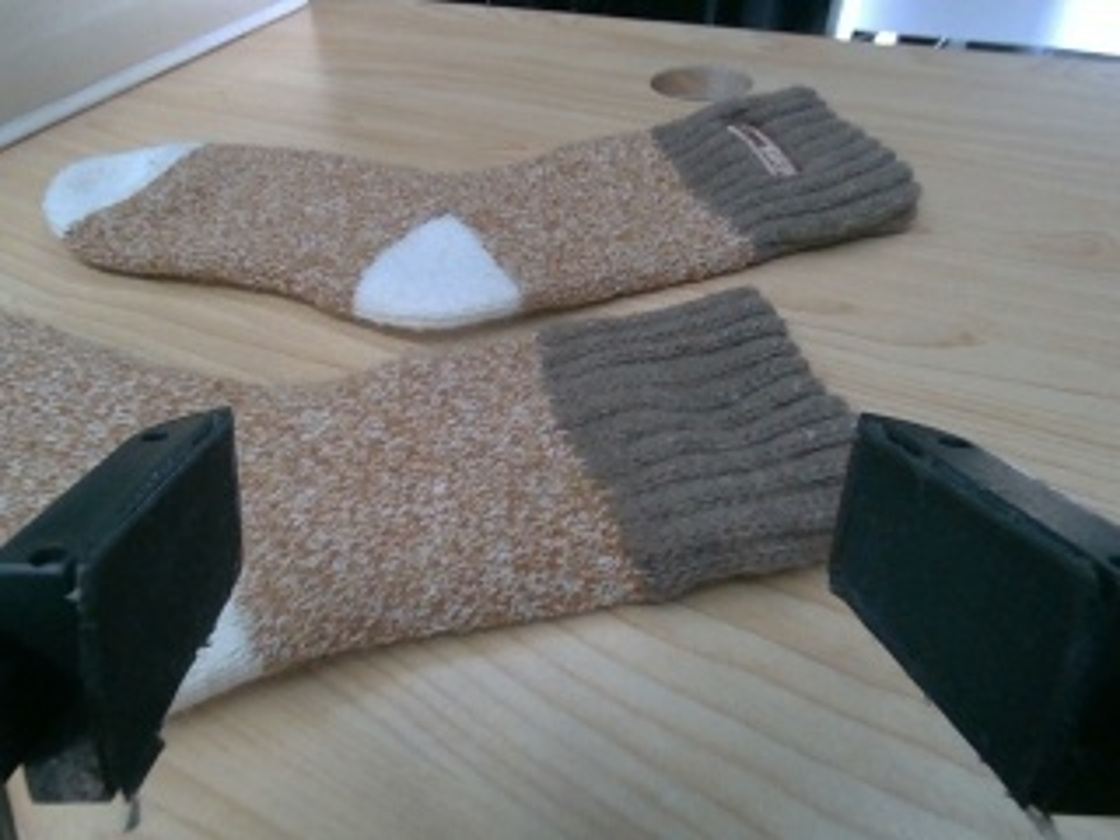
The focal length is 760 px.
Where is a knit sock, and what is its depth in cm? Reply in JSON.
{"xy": [414, 250], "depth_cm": 25.6}
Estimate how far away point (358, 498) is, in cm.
17.7
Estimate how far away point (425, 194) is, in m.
0.285
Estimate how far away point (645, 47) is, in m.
0.422
